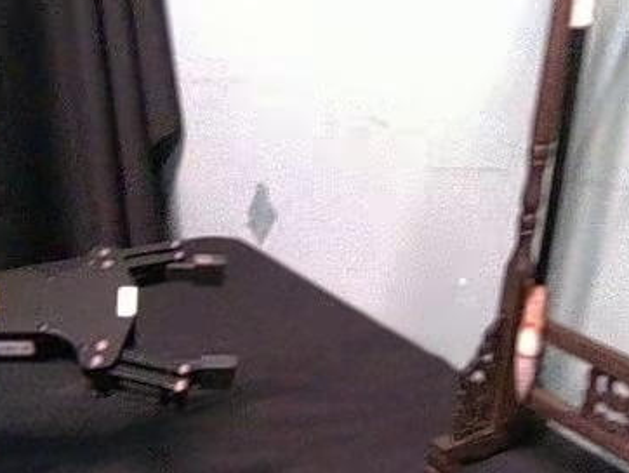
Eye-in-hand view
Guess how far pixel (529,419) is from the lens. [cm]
Its depth is about 44.7 centimetres.
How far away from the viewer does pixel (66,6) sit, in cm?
Close to 89.2 centimetres.
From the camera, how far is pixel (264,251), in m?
The camera is 0.827 metres from pixel (264,251).
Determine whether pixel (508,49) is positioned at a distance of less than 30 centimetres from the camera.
no
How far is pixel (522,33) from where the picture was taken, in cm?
That's 46.6 centimetres.
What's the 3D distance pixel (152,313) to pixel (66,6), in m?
Best guess: 0.460 metres.
